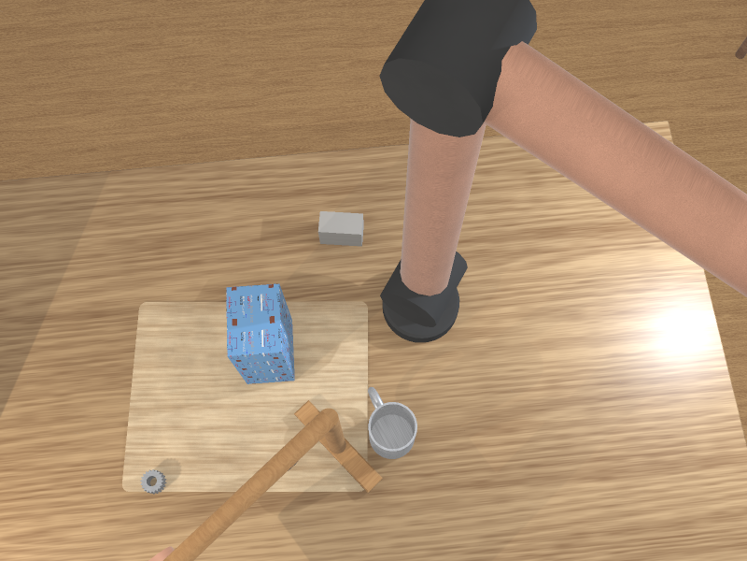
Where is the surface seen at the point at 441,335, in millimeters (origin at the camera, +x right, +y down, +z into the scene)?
(104, 84, 1271)

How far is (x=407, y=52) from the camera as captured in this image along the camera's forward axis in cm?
61.8

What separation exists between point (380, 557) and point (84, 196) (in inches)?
29.48

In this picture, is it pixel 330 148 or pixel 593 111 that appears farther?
pixel 330 148

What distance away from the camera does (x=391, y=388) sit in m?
1.263

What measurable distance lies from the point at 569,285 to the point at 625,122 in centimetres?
68.7

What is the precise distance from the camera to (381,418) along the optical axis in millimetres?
1244

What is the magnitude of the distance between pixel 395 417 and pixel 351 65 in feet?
4.922

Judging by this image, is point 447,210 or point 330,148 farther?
point 330,148

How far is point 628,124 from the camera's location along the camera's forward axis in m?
0.651

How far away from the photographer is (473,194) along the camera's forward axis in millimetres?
1368

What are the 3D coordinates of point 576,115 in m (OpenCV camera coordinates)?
(0.157, -0.127, 0.640)

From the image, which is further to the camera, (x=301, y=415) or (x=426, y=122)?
(x=301, y=415)

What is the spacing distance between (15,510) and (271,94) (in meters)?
1.538

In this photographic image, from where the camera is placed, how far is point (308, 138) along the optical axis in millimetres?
2399

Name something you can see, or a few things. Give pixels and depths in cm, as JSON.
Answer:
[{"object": "box", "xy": [260, 334], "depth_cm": 110.7}, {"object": "gear", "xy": [158, 484], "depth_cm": 119.5}]

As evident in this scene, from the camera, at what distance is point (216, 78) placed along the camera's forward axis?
246.8cm

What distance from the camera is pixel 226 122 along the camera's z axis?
241.8cm
